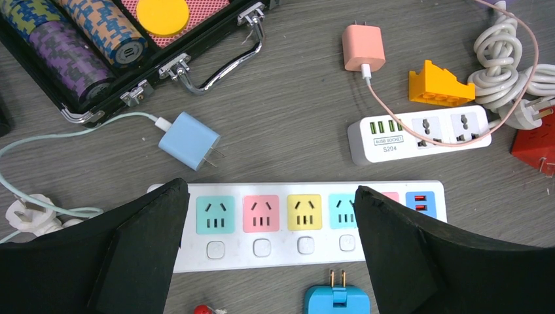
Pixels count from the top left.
> Trimming the image upward from its lower edge, which of the yellow block located at [437, 85] or the light blue charger located at [188, 140] is the last to be trimmed off?
[1] the light blue charger
[2] the yellow block
[2] the yellow block
> Which side of the image centre has room free of the pink charger located at [362, 47], right or left?
[1] right
[2] left
[2] left
> Scanning the photo from left to right, which object comes up first: the light blue charger located at [188, 140] or the pink charger located at [362, 47]?
[1] the pink charger
[2] the light blue charger
[2] the light blue charger
> In image pixels, stepping by dx = x of the light blue charger located at [188, 140] minus x of the yellow block located at [437, 85] moves you which way, left or right?
[1] left
[2] right
[1] left
